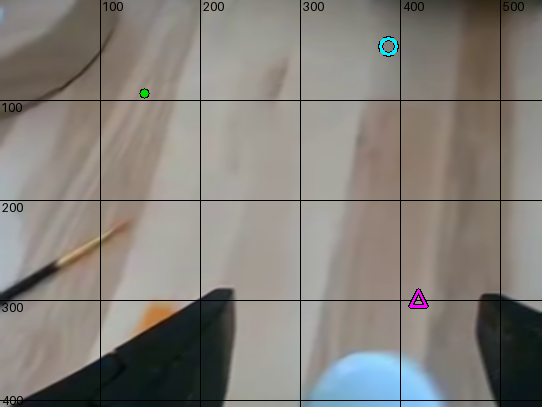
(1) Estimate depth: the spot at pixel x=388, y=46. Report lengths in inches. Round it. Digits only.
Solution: 11
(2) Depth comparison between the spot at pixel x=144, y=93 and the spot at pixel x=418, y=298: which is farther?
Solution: spot at pixel x=144, y=93
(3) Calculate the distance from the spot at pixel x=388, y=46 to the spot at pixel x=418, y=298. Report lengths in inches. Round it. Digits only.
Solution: 6
